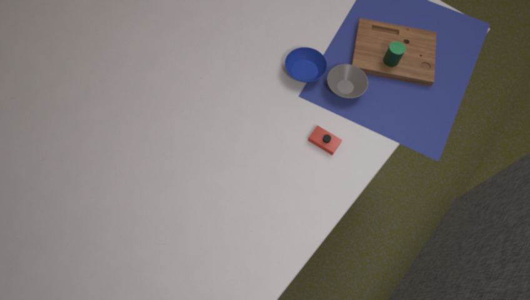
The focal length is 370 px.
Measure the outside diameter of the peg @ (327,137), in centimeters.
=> 1.9
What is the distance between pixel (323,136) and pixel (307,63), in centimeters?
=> 22.5
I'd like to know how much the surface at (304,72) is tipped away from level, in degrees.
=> 0
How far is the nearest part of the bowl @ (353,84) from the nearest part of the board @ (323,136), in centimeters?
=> 9.2
